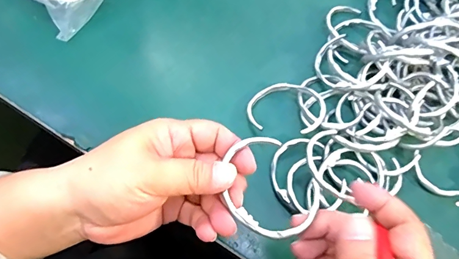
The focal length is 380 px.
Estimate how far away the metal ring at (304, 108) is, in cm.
34.1
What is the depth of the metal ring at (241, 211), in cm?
24.1
